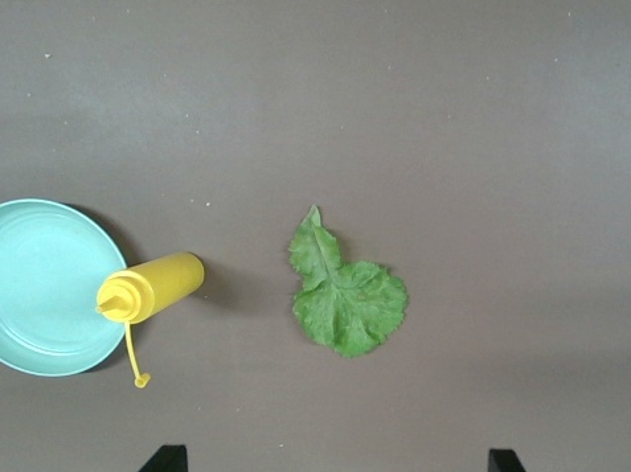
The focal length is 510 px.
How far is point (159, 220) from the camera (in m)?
0.564
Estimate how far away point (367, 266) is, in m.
0.550
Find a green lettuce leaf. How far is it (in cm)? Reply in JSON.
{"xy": [344, 298], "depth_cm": 56.7}
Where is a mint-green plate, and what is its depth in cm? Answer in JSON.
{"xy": [24, 286], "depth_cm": 57.3}
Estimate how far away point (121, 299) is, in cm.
42.1
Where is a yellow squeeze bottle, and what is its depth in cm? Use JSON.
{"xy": [155, 286], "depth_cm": 44.5}
